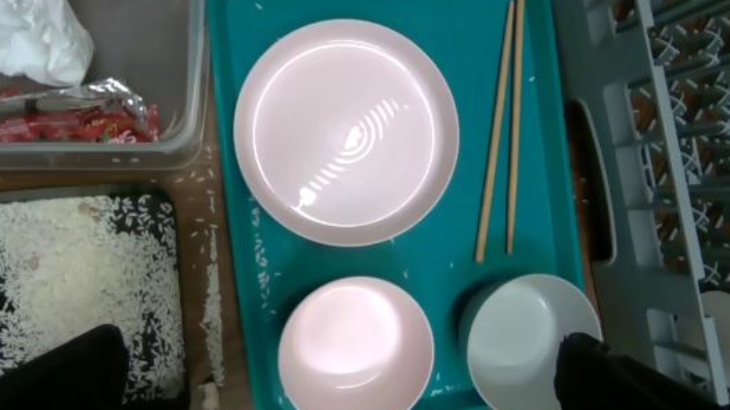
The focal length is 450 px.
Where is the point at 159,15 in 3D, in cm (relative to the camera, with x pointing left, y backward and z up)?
(16.8, -35.4, 15.5)

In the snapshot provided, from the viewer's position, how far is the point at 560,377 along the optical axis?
9.8 centimetres

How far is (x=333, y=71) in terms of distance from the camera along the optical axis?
376 mm

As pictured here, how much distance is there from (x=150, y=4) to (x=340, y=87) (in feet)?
0.553

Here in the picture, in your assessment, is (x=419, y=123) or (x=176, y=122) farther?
(x=419, y=123)

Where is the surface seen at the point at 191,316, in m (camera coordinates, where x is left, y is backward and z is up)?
(0.142, -0.364, -0.091)

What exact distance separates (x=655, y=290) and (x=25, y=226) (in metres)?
0.504

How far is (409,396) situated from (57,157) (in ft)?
1.034

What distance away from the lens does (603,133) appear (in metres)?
0.392

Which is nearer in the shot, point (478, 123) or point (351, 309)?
point (351, 309)

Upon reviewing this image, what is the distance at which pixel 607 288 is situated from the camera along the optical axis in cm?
42.5

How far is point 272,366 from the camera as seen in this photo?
37.4 centimetres

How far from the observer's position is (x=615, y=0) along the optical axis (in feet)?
1.156

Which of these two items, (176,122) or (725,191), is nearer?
(176,122)

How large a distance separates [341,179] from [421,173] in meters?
0.070

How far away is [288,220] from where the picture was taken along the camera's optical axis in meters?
0.362

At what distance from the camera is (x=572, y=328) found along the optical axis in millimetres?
402

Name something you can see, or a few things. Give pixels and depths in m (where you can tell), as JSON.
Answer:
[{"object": "plate", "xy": [348, 133], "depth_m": 0.381}, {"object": "red wrapper", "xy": [57, 115], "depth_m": 0.309}, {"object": "clear bin", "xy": [176, 53]}, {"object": "black tray", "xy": [38, 273], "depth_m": 0.335}]
